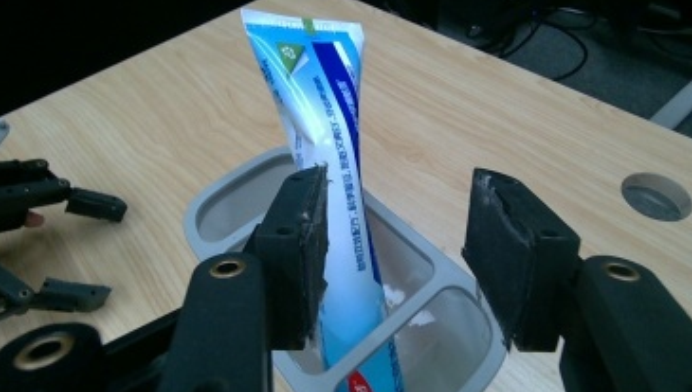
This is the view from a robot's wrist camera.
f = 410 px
1. At what distance from the camera does the spot at <230, 224> appear? Use millimetres.
219 millimeters
2. Estimate depth: the spot at <435, 141>. Use millimetres.
375 millimeters
3. Need depth of the spot at <546, 6> from the camera. Use millimetres.
1701 millimeters
4. How far do you reckon the spot at <630, 48> is from the spot at <546, 6>? Use millimetres.
383 millimeters
